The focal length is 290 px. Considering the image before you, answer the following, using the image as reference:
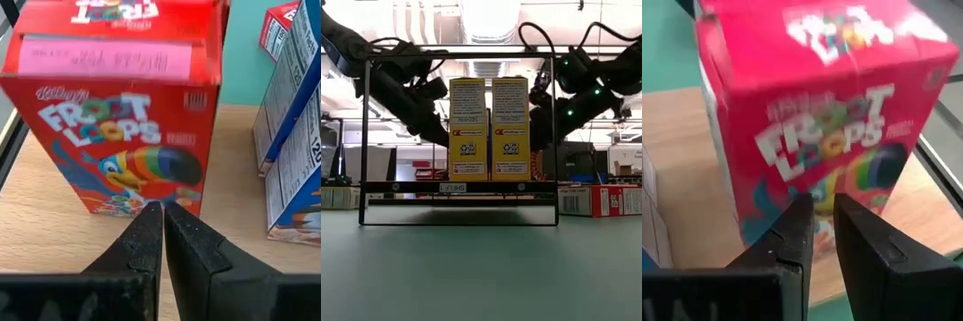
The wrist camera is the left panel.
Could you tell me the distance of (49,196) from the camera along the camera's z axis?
0.199 m

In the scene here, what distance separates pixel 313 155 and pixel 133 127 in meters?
0.076

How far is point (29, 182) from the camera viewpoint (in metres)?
0.206

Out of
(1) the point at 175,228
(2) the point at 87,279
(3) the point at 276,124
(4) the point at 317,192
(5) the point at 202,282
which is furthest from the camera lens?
(3) the point at 276,124

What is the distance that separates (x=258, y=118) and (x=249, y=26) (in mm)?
192

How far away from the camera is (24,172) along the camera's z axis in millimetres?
211

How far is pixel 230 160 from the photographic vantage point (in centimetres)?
21.1

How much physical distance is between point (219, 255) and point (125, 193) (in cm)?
9.3

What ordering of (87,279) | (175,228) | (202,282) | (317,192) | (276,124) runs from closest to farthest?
(87,279) < (202,282) < (175,228) < (317,192) < (276,124)

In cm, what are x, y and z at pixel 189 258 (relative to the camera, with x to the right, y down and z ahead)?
(0.7, 2.4, 7.1)

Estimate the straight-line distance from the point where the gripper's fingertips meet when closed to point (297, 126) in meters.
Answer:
0.085

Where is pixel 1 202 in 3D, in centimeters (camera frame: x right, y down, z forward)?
(-11.4, 3.0, 19.7)

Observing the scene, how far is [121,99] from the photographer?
0.091 meters

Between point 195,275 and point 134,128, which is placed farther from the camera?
point 134,128

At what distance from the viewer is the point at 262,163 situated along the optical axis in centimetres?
19.5

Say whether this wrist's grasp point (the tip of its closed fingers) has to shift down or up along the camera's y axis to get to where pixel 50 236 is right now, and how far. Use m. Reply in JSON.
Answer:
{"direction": "down", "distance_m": 0.030}

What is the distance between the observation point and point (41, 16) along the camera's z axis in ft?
0.303

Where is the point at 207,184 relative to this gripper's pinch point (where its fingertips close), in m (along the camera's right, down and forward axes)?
(0.031, -0.003, 0.091)

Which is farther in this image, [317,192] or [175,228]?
[317,192]

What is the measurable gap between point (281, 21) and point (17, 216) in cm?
30.4

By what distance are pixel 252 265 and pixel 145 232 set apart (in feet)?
0.092

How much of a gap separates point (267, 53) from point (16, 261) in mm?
316

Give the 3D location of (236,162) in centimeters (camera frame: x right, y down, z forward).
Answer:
(5.3, 0.2, 21.0)

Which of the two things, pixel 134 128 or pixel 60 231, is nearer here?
pixel 134 128

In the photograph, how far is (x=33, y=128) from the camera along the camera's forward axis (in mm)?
108

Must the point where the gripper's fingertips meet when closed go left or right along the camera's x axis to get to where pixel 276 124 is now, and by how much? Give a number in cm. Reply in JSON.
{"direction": "right", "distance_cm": 6.5}

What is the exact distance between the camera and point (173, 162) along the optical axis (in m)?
0.120
